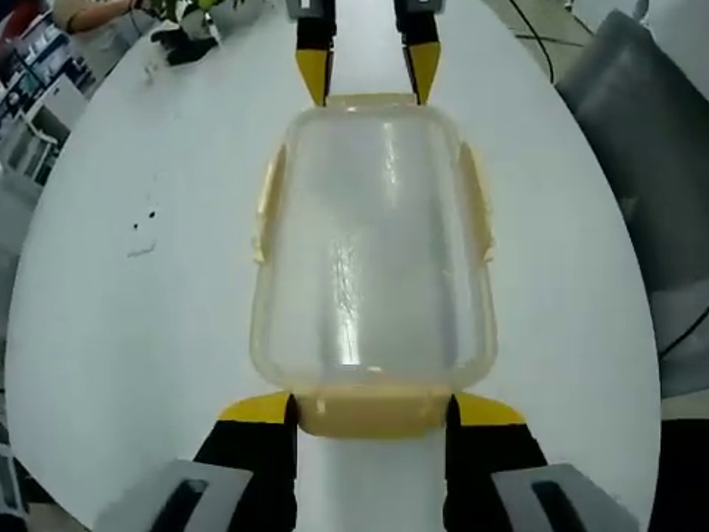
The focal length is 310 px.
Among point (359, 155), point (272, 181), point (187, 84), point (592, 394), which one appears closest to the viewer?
point (272, 181)

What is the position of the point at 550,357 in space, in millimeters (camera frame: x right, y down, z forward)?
(171, 83, 225)

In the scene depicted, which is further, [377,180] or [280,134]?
[280,134]

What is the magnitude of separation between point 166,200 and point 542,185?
465 mm

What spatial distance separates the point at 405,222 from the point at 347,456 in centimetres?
20.0

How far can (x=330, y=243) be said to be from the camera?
15.9cm

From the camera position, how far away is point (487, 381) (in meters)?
0.231

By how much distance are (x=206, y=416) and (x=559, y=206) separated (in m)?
0.419

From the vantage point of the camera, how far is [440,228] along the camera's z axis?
157 mm

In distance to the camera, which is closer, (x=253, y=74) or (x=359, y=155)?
(x=359, y=155)

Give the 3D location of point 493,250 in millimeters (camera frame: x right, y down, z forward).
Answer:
(128, -14, 268)

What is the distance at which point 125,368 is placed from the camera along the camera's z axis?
292mm

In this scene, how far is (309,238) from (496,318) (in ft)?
0.589

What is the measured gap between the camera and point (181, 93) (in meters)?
0.466

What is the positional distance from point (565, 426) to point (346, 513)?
207 mm

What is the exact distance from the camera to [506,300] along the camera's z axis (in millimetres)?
251

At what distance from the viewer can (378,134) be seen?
0.596 ft

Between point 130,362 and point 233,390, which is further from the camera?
point 130,362

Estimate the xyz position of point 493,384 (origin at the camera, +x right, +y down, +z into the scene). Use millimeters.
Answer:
(115, 101, 229)

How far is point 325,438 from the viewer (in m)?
0.237

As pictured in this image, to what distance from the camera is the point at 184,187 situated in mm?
364

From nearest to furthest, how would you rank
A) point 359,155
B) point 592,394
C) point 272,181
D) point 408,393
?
point 408,393, point 272,181, point 359,155, point 592,394
